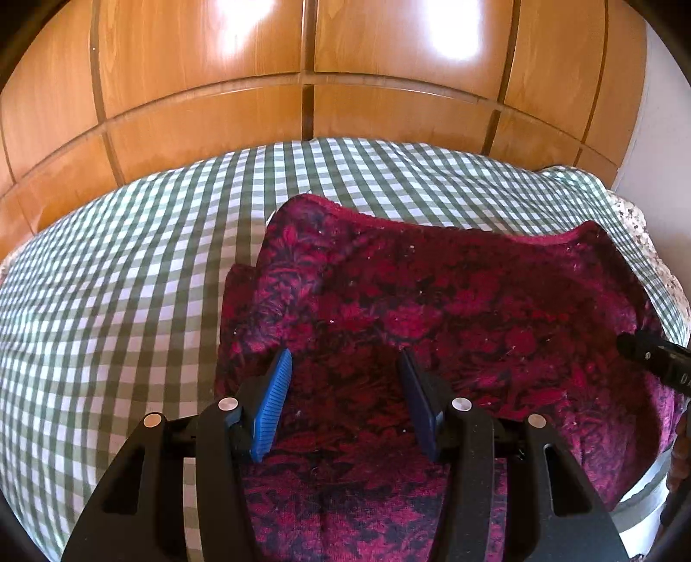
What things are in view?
Red floral fabric, checked cloth, wood panels, black gripper jaws
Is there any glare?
Yes, bright reflections show on the glossy wood at the top.
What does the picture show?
A gripper's black jaws with blue tips reach toward a dark red floral fabric lying on a green-and-white checked cloth, with glossy wood panels behind.
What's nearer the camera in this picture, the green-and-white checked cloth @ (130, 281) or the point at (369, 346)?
Comparing how far the green-and-white checked cloth @ (130, 281) and the point at (369, 346) are from the camera, the nearer is the point at (369, 346).
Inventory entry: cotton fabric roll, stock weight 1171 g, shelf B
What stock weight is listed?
The listed stock weight is 1171 g.
